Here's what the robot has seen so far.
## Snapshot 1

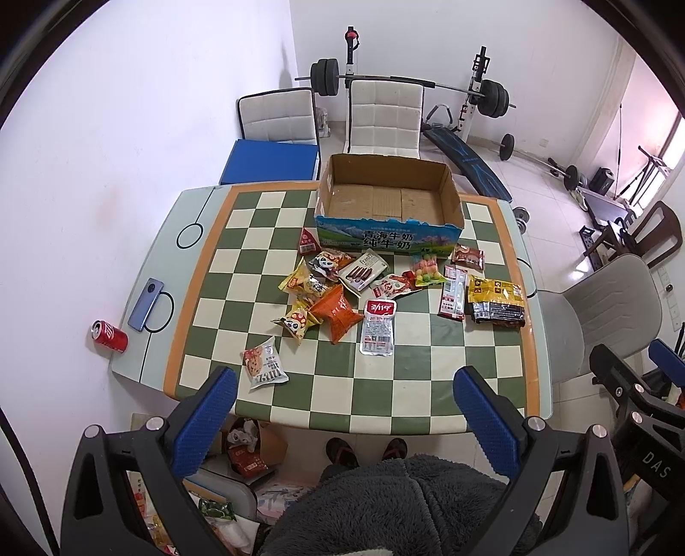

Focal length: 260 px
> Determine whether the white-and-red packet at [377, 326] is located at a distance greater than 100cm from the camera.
no
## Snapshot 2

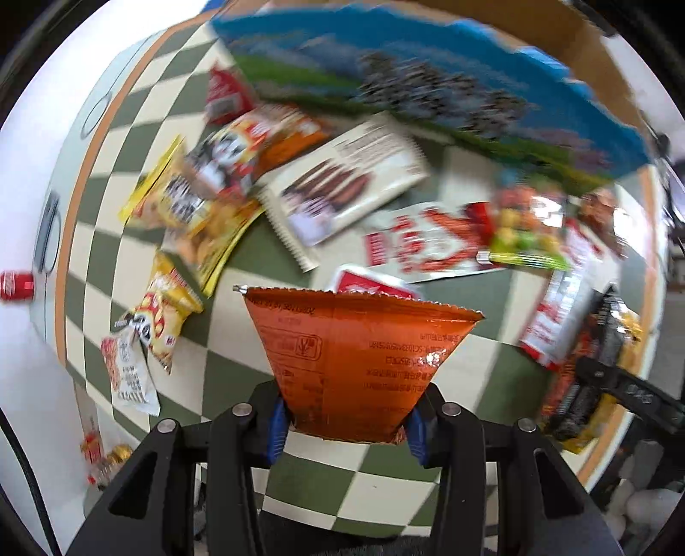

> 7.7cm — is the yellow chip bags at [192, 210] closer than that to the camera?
no
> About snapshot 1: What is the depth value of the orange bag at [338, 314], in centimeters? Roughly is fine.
The orange bag at [338, 314] sits about 51cm away.
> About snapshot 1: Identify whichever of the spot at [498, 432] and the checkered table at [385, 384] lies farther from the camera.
The checkered table at [385, 384] is further.
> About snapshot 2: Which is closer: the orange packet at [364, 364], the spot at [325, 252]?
The orange packet at [364, 364] is closer to the camera.
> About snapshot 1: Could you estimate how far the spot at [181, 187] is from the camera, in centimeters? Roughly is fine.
About 79cm.
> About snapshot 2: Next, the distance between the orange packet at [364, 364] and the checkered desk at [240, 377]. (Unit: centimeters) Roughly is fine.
The distance is about 17cm.
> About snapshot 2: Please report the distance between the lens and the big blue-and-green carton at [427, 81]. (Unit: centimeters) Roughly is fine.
It's 11cm away.
